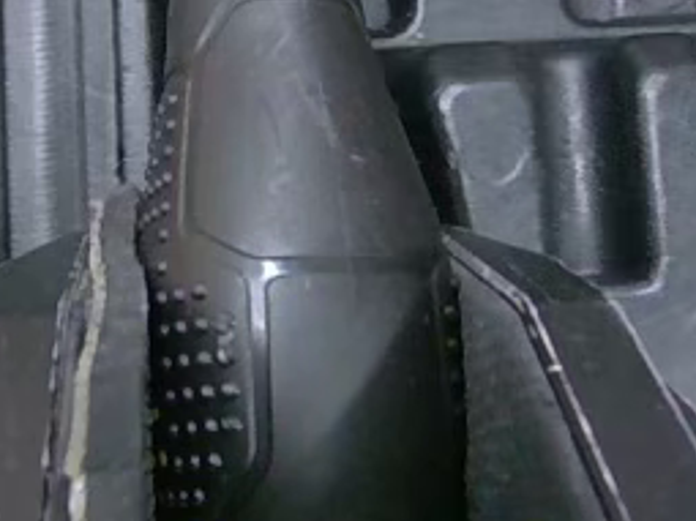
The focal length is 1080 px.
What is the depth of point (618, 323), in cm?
7.2
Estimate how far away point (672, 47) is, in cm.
11.3
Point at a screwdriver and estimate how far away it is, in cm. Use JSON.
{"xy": [304, 320], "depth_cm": 7.7}
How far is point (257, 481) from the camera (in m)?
0.08
